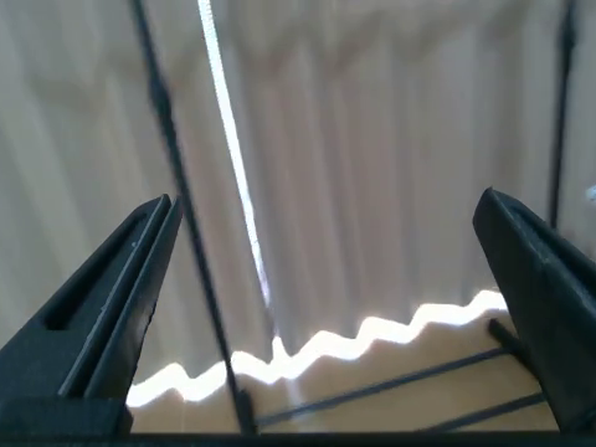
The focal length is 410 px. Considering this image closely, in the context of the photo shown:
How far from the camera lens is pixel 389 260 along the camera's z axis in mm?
1124

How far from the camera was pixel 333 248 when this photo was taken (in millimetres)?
1072

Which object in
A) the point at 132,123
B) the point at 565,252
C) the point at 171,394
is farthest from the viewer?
the point at 171,394

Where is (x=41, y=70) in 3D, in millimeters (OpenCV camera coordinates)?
(-526, -315, 820)

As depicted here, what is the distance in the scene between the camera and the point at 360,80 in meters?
0.94

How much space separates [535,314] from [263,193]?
0.87 metres

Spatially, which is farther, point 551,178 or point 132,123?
point 551,178

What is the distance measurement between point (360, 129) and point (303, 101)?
0.523 feet

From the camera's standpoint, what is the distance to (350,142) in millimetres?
994

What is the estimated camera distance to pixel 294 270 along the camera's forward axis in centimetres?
109.0

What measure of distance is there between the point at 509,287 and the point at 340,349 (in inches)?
41.52

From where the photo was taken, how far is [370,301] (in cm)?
118.1

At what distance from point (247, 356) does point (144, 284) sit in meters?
1.07

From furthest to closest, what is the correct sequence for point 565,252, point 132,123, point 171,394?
1. point 171,394
2. point 132,123
3. point 565,252

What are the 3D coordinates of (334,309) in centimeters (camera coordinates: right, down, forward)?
(10.2, 24.4, 114.7)

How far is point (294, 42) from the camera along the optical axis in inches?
34.70

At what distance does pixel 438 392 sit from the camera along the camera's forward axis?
100.4cm

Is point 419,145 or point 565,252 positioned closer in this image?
point 565,252

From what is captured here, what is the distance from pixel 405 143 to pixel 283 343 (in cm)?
64.0

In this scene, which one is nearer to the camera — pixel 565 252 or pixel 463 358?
pixel 565 252

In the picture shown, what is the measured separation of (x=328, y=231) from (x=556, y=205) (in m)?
0.68

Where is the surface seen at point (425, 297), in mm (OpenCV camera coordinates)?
(377, 219, 1204)

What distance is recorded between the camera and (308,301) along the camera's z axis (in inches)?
44.70
